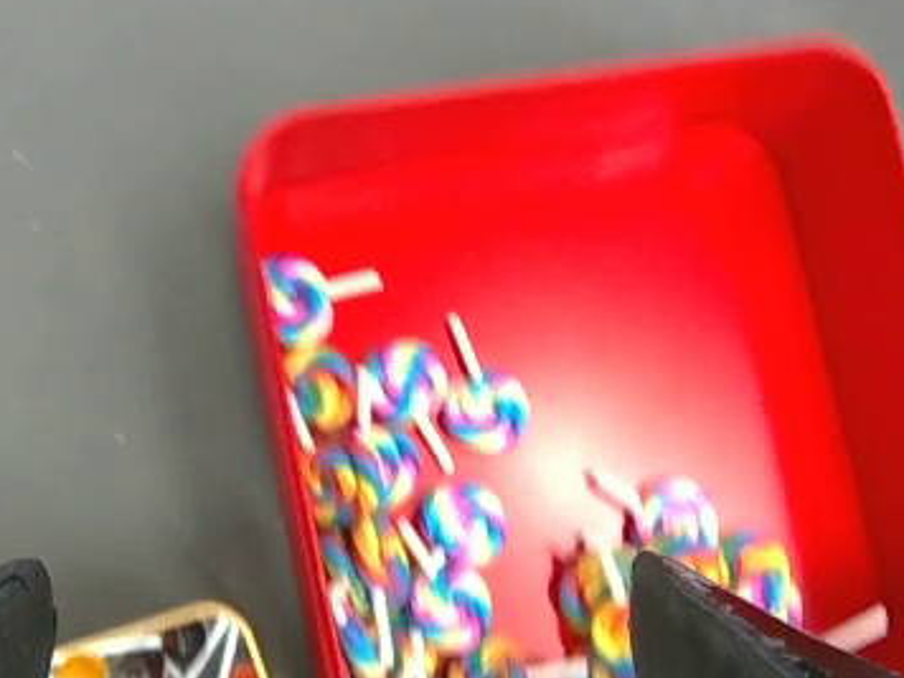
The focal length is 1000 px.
> left or right for the red tray located at (681,245)
Right.
> Suppose you drive the end effector forward by 40 centimetres. Would you still come up short of the red tray located at (681,245)? (yes/no)
No.
